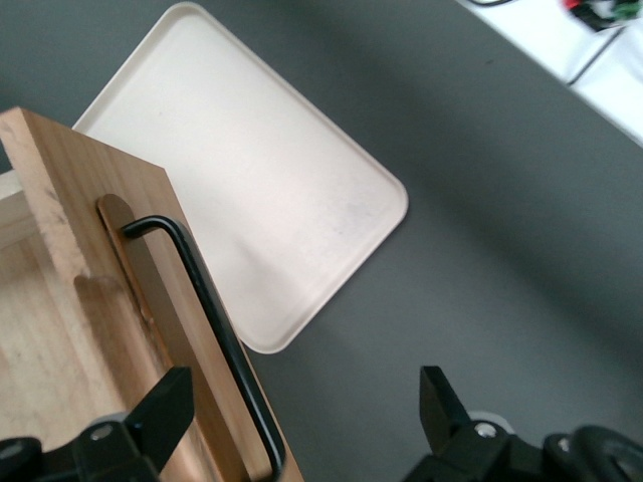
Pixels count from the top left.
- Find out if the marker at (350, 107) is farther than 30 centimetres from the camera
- This photo doesn't show any marker.
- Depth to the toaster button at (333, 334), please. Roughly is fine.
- I don't see the toaster button anywhere in the frame.
- Can you tell how far the tray at (261, 181) is from the camera? Roughly is fine.
- about 48 centimetres
- What is the depth value of the point at (206, 290)? Roughly is fine.
- about 19 centimetres
- the handle at (216, 321) vs the point at (215, 18), which is further away
- the point at (215, 18)
- If I'm looking through this camera, how far away is the point at (398, 54)? Roughly is fine.
- about 46 centimetres
